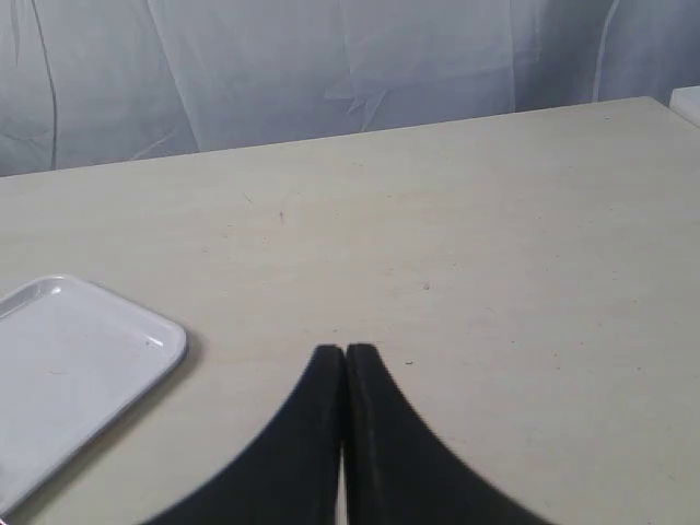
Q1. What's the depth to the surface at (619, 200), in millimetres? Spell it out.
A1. four hundred seventy-four millimetres

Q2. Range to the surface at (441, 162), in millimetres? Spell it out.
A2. five hundred seventy-nine millimetres

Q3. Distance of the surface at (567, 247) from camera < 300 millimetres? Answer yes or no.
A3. no

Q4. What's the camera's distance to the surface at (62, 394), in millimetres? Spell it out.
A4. three hundred sixty-four millimetres

